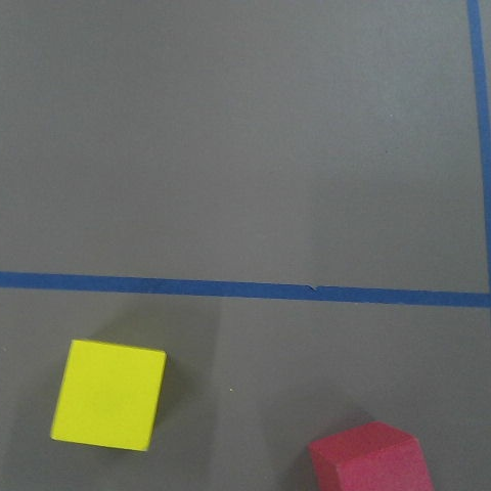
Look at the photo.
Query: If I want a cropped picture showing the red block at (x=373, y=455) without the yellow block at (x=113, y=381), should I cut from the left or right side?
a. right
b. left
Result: b
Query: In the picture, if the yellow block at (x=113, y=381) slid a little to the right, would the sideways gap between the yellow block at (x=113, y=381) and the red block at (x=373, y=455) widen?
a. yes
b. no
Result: b
